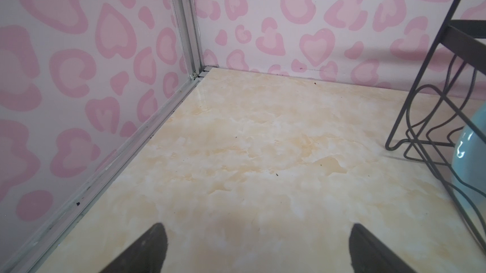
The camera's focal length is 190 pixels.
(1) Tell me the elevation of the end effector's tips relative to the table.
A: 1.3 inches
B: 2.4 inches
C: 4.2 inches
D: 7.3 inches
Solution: C
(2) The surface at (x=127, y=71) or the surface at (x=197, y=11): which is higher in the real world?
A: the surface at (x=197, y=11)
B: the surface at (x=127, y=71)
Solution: A
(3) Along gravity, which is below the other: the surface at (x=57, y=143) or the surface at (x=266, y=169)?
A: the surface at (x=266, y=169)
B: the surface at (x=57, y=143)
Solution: A
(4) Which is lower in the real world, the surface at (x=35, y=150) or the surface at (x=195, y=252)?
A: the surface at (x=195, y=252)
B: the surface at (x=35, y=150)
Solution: A
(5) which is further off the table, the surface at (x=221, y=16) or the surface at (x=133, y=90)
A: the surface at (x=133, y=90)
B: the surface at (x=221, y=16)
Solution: B
